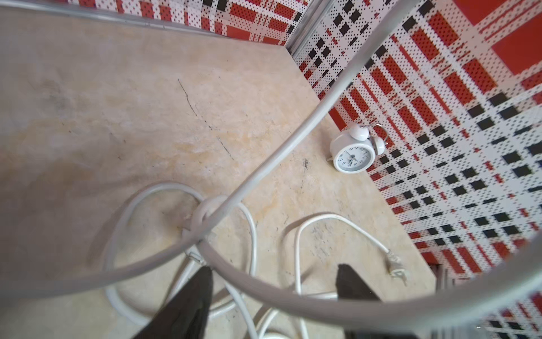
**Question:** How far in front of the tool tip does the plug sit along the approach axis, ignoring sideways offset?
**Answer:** around 18.3 centimeters

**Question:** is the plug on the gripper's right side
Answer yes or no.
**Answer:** yes

